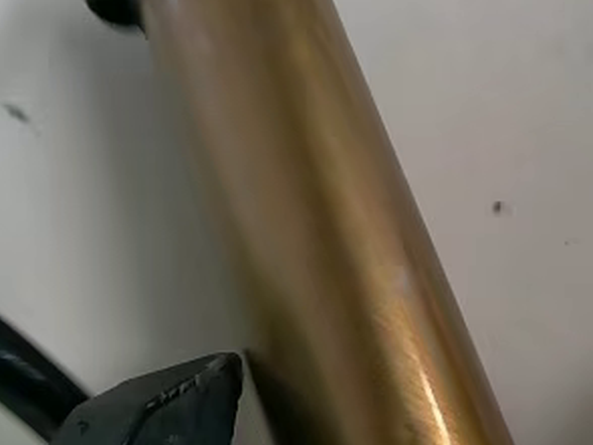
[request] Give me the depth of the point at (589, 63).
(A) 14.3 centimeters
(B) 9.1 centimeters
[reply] (A) 14.3 centimeters
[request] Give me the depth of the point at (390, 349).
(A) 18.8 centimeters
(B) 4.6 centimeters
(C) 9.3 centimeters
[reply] (C) 9.3 centimeters
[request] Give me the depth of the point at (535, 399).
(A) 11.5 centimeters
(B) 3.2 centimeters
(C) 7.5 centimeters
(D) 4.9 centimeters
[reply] (A) 11.5 centimeters
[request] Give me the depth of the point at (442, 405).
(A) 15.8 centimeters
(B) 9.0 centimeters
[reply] (B) 9.0 centimeters
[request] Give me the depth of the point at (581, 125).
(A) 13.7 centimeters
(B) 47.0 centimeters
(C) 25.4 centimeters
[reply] (A) 13.7 centimeters
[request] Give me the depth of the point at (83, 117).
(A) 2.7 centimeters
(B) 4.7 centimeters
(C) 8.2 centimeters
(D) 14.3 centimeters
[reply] (D) 14.3 centimeters
